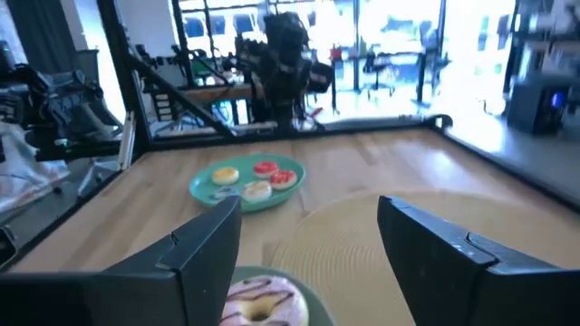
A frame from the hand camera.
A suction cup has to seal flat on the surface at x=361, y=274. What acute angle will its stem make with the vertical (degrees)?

1°.

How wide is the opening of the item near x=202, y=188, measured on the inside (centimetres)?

18 cm.

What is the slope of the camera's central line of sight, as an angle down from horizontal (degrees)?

23°.

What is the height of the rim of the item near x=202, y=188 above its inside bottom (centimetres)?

2 cm.

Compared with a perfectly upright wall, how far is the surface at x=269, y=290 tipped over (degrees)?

82°.

